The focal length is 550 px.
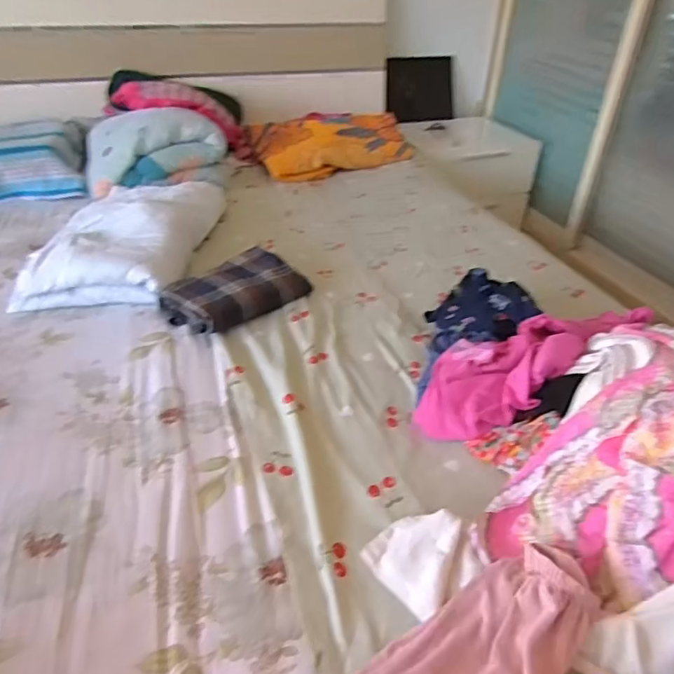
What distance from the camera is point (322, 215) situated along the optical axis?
149.5cm

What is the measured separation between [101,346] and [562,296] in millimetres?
949

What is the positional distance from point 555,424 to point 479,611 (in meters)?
0.299

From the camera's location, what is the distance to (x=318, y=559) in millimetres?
654

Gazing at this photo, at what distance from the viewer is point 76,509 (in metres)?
0.707

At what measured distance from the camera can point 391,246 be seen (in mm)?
1358

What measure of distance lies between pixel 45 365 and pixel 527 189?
1.915 m

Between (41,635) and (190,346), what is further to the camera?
(190,346)

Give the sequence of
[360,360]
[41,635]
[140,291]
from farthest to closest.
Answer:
[140,291] > [360,360] > [41,635]

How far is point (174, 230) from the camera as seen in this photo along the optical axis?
45.88 inches

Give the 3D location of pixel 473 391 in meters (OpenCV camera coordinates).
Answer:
(0.205, 0.082, 0.824)

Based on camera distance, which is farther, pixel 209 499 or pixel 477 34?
pixel 477 34

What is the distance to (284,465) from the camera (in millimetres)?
768

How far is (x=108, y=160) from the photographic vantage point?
152.0 cm

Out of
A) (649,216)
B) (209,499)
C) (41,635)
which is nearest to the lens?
(41,635)

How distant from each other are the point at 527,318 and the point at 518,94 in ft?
6.107

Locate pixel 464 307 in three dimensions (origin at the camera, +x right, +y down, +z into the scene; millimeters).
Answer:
(236, -55, 1020)

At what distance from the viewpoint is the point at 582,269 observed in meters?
2.153

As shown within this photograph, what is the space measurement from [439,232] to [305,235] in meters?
0.356

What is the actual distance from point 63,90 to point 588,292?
212.7 cm

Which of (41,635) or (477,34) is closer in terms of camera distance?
(41,635)

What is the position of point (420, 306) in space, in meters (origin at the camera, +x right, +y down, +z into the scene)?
(0.178, -0.065, 1.168)

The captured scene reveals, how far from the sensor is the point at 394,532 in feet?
2.205
